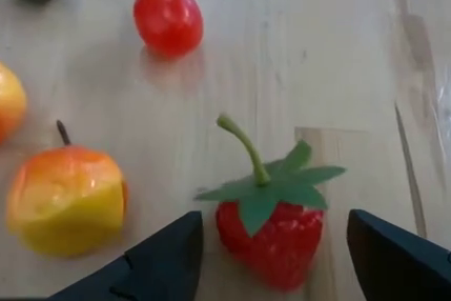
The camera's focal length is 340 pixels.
The move that takes the tool tip to the strawberry, in its own frame, is 6 mm to the left, 10 mm up and 17 mm back.
